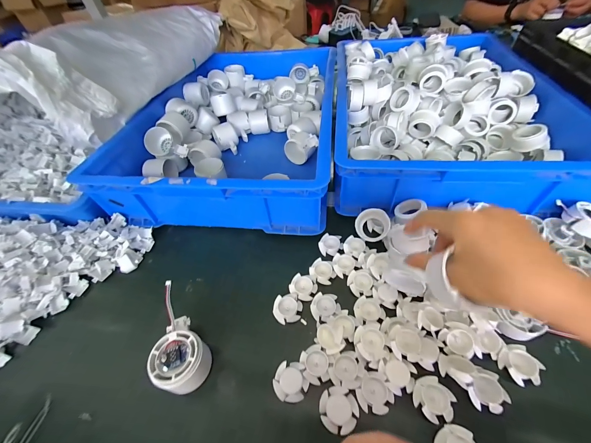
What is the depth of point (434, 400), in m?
0.268
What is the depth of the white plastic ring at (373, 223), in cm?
42.4
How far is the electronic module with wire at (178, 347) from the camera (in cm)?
31.1
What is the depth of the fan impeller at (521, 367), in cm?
29.1
